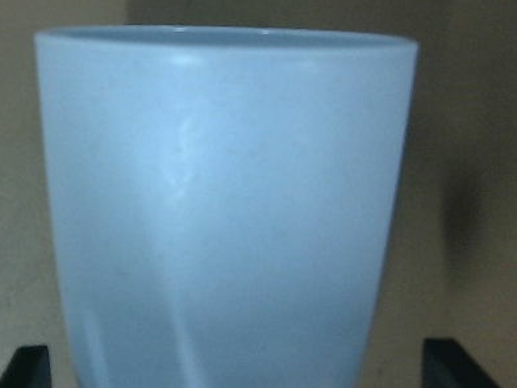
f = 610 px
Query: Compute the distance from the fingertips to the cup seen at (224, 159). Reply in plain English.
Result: The distance separating the cup seen at (224, 159) from the fingertips is 8.2cm.
